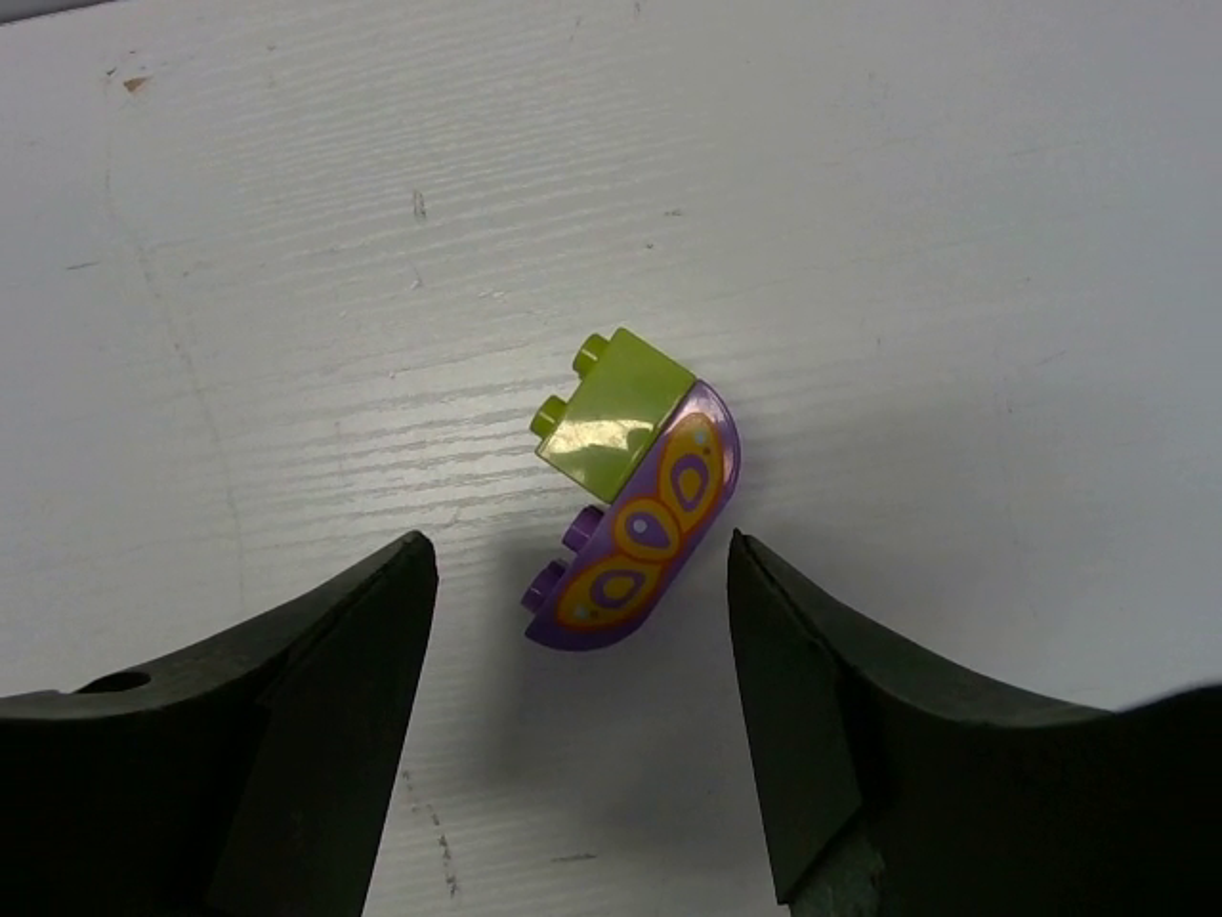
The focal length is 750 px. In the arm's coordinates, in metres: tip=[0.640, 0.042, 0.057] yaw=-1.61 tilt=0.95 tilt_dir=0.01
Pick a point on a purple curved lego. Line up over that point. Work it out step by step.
Purple curved lego: pixel (640, 533)
Spot straight below the gripper: (581, 552)
Offset right in the image: about 0.012 m
Offset up in the image: about 0.003 m
Image right, in the arm's axes = (cos(yaw), sin(yaw)) = (cos(-1.61), sin(-1.61)) = (-0.039, -0.999)
Image up, in the arm's axes = (-sin(yaw), cos(yaw)) = (0.999, -0.039)
Move = offset right * image right + offset up * image up = 0.012 * (-0.039, -0.999) + 0.003 * (0.999, -0.039) = (0.003, -0.012) m
Target = tip + move = (0.640, 0.042) + (0.003, -0.012) = (0.643, 0.030) m
Distance to move = sqrt(0.003^2 + (-0.012)^2) = 0.012 m
Already lined up (within 0.02 m)? 0.012 < 0.02, so yes
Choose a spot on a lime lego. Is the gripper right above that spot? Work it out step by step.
Lime lego: pixel (611, 402)
Spot straight below the gripper: (581, 552)
Offset right in the image: about 0.006 m
Offset up in the image: about 0.030 m
Image right, in the arm's axes = (cos(yaw), sin(yaw)) = (cos(-1.61), sin(-1.61)) = (-0.039, -0.999)
Image up, in the arm's axes = (-sin(yaw), cos(yaw)) = (0.999, -0.039)
Move = offset right * image right + offset up * image up = 0.006 * (-0.039, -0.999) + 0.030 * (0.999, -0.039) = (0.030, -0.007) m
Target = tip + move = (0.640, 0.042) + (0.030, -0.007) = (0.670, 0.035) m
Distance to move = sqrt(0.030^2 + (-0.007)^2) = 0.031 m
Lined up (within 0.02 m)? 0.031 >= 0.02, so no
